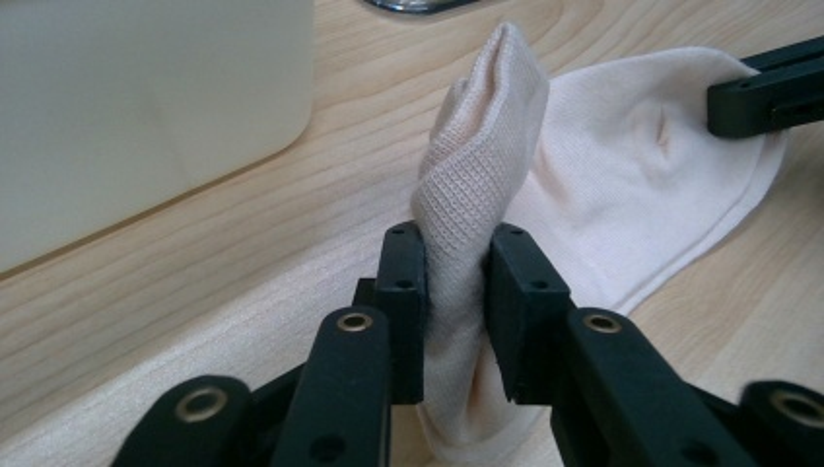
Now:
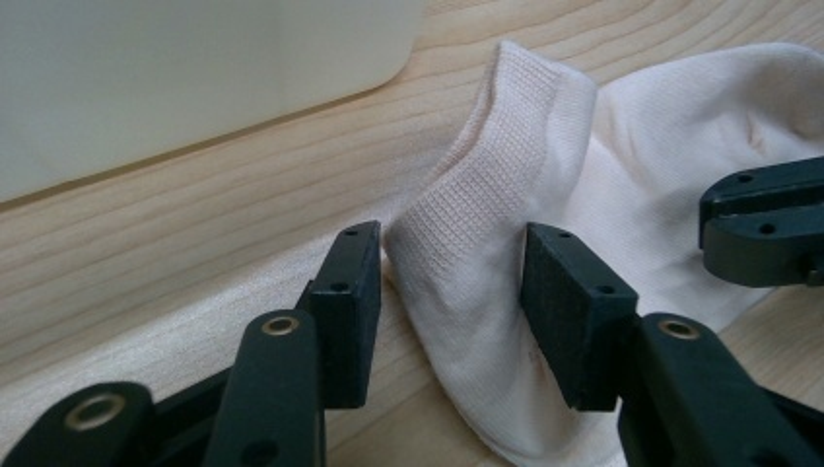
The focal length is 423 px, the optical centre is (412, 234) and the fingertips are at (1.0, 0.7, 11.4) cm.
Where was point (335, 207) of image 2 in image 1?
[244, 269]
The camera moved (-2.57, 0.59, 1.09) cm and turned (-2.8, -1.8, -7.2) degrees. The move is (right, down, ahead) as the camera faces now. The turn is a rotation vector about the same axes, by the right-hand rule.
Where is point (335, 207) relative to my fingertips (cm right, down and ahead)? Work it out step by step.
In image 1: (244, 269)
Lens distortion: small
With the camera's turn undone = (244, 269) rotated by (2.8, 1.8, 7.2) degrees = (258, 228)
Shift in x = 258 − 335 = -77 px
Pixels from centre = 258 − 412 = -154 px
Depth = (focal length × move right − pixels from centre × move ahead) / shift = (423 × (-2.57) − (-154) × 1.09) / (-77) = (-1087.11 − (-167.86)) / (-77) = -919.25 / (-77) = 11.9 cm
Right of the camera = (x − centre x) × depth / focal length = (335 − 412) × 11.9 / 423 = -2.2 cm
Down from the camera = (y − centre y) × depth / focal length = (207 − 234) × 11.9 / 423 = -0.8 cm
Offset = (right, down, depth) − fingertips = (-2.2, -0.8, 11.9) − (1.0, 0.7, 11.4) = (-3.2, -1.5, 0.5) cm
If I closed now, would that point be between the fingertips? maybe
